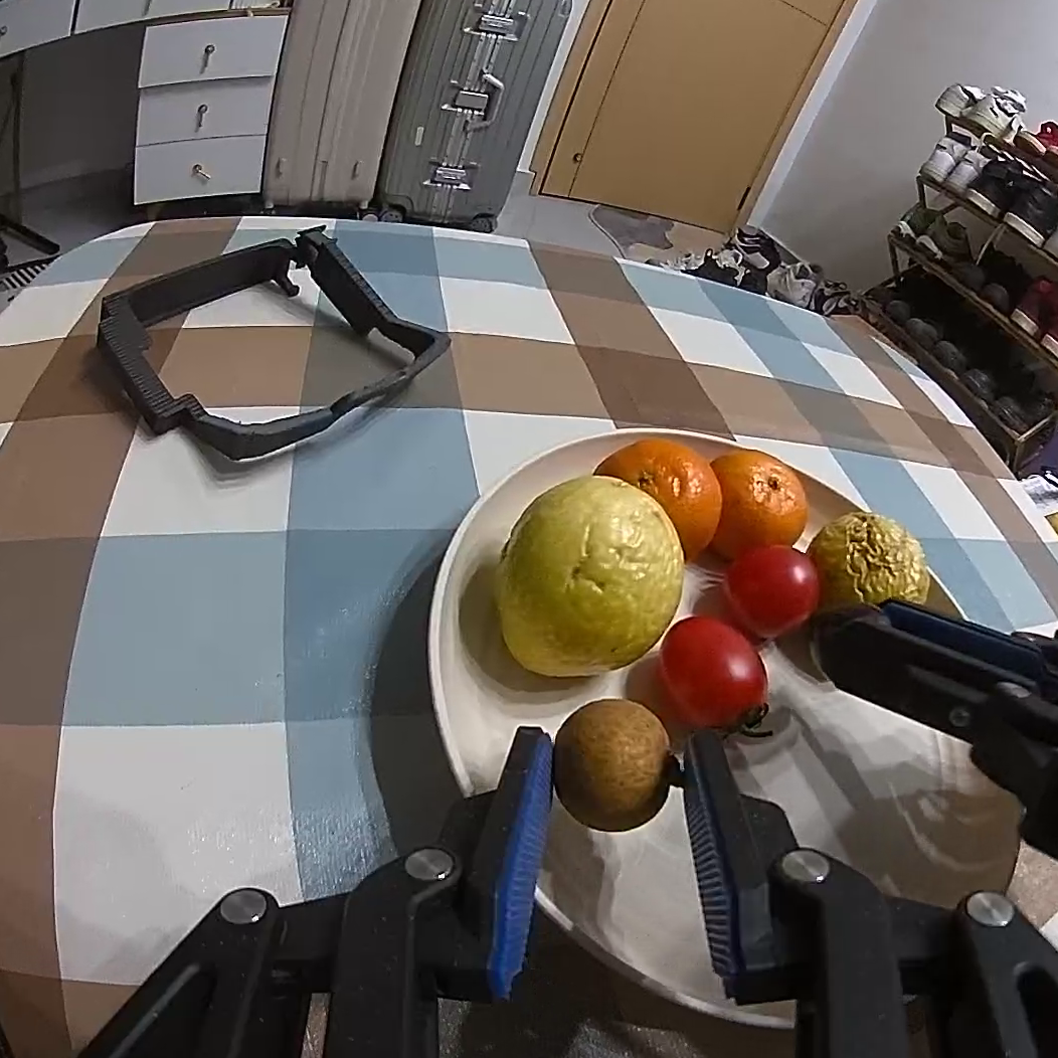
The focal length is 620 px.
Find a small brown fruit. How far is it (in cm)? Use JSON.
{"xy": [613, 743], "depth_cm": 11.7}
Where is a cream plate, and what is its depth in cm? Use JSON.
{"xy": [882, 792], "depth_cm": 17.9}
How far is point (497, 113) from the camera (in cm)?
114.2
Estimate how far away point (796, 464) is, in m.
0.29
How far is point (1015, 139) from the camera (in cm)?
98.1
